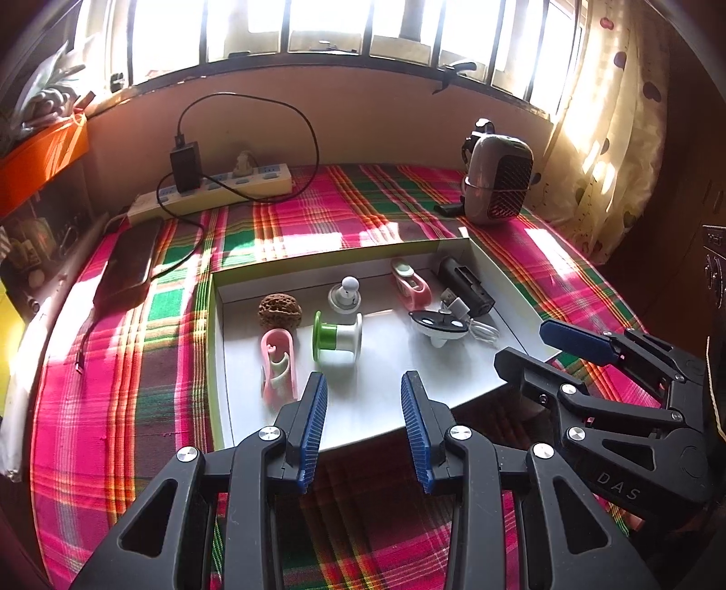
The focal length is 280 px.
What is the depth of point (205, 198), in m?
0.32
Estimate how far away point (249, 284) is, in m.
0.21
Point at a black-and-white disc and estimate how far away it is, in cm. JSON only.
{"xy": [439, 323], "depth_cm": 19.9}
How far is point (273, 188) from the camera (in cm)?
35.1
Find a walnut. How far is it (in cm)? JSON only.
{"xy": [279, 310], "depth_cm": 18.8}
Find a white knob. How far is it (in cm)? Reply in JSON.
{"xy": [344, 295], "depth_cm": 21.1}
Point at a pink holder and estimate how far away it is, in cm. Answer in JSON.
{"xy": [410, 283], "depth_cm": 23.3}
